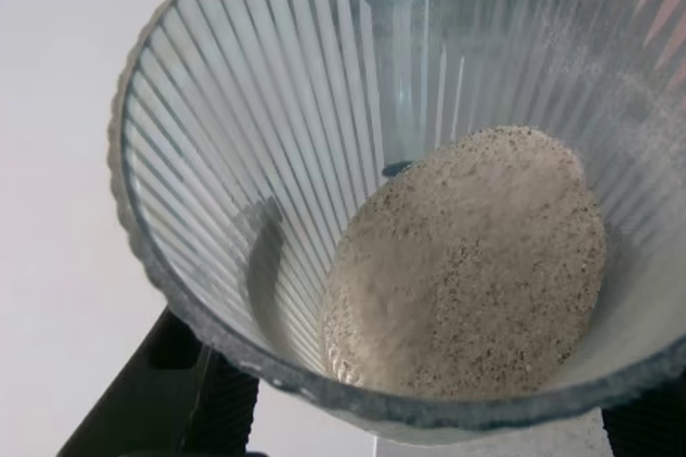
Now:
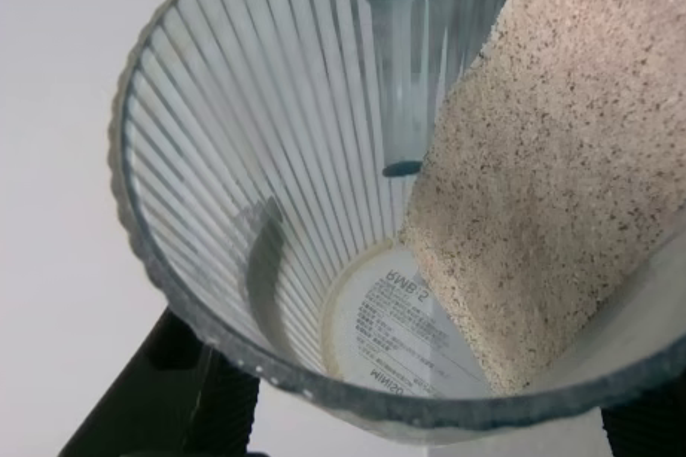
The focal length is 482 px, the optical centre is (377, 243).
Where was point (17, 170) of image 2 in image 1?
out of view
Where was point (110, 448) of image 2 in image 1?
on the gripper
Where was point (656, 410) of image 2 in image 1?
on the gripper
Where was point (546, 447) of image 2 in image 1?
out of view
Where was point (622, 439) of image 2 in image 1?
on the gripper
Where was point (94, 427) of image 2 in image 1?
on the gripper
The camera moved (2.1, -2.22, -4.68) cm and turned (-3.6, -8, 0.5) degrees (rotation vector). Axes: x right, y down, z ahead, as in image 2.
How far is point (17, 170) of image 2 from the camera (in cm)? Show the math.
Same point in image 1: out of view, so can't triangulate
Depth ≈ 43.6 cm
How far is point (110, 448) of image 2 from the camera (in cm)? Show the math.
Same point in image 1: it moves with the camera, so can't triangulate
Depth ≈ 6.6 cm
